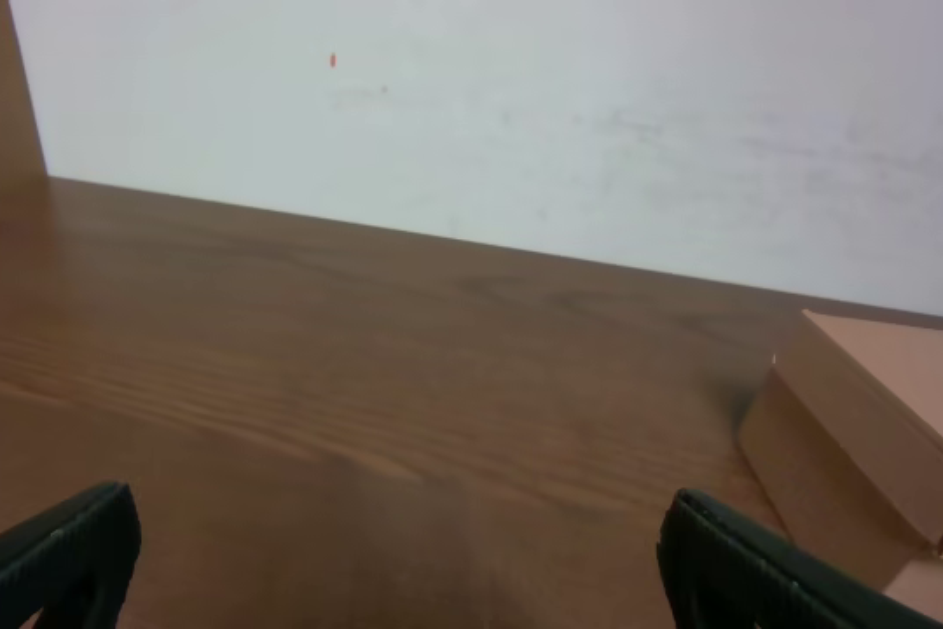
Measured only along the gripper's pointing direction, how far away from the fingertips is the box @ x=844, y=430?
About 15.5 centimeters.
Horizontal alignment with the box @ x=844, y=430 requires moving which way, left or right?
Right, as far as I can tell.
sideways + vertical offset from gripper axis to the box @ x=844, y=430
It's 22.3 centimeters to the right and 10.2 centimeters down.
